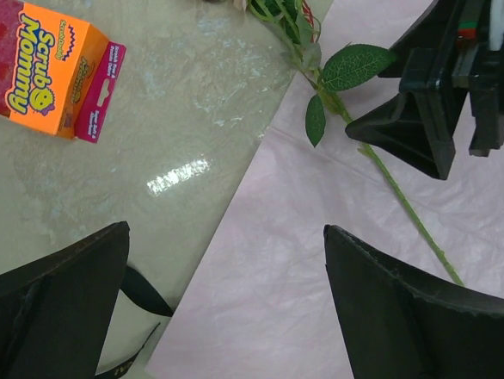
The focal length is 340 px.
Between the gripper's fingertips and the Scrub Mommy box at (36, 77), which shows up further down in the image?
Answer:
The gripper's fingertips.
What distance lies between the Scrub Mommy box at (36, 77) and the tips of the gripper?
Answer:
Approximately 24.8 cm.
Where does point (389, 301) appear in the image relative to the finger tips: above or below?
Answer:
Below.
